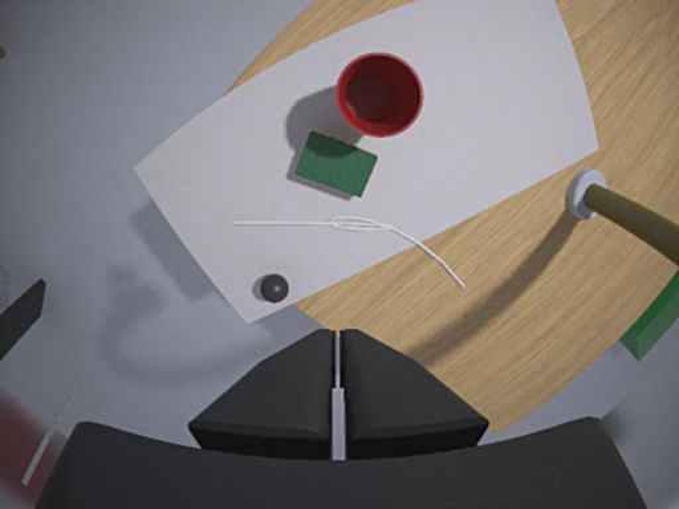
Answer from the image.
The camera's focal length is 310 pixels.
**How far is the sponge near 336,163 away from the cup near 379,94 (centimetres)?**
10.4

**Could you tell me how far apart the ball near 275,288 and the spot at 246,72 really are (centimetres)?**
28.9

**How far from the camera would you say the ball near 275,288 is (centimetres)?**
41.7

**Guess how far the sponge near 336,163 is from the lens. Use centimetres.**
35.9

